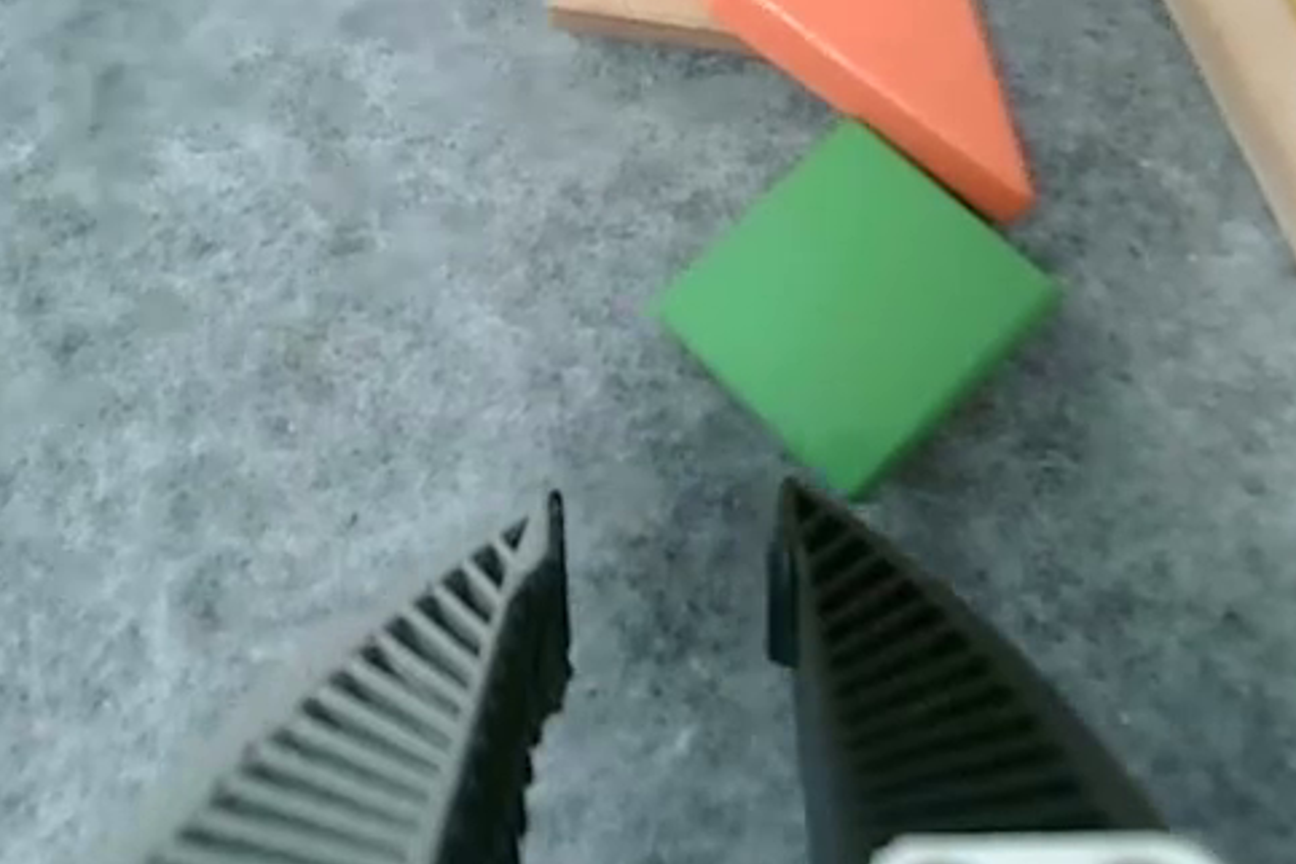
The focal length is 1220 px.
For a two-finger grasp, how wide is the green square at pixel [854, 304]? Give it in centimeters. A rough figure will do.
3 centimeters

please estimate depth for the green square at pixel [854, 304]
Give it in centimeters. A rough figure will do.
14 centimeters

